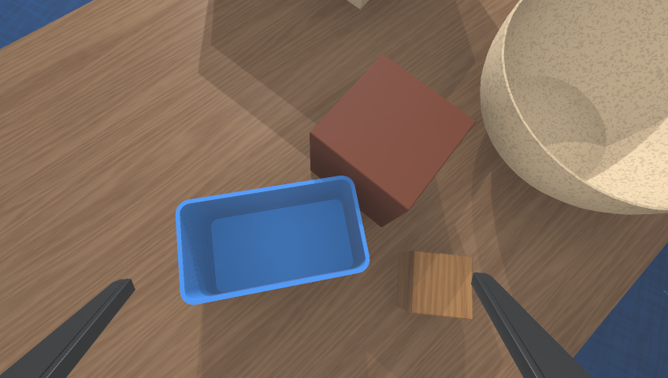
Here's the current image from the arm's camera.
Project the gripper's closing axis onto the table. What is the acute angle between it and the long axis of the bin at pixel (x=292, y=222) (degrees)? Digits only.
9
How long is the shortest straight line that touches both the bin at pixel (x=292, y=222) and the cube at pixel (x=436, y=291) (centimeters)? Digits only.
2.3
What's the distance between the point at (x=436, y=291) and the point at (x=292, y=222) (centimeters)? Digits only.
8.0
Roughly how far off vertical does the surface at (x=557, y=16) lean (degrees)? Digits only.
22
